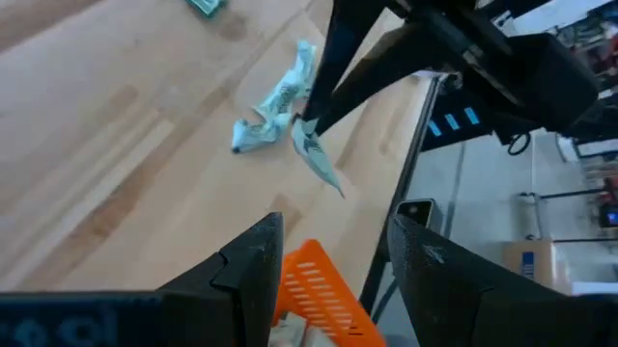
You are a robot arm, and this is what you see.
the orange bin at (316,297) depth along approach from the gripper tips (centimeters) = 9
shift to point the fingers at the orange bin at (316,297) (centimeters) = 1 left / 11 down
